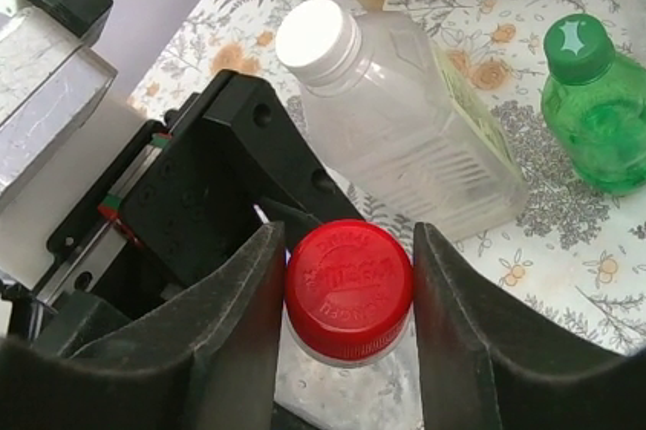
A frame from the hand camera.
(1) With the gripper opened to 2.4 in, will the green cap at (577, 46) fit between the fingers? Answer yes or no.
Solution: Yes
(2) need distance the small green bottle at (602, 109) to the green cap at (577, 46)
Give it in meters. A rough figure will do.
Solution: 0.05 m
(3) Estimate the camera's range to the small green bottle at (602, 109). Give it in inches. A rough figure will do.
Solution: 12 in
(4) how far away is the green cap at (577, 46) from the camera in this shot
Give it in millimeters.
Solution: 287 mm
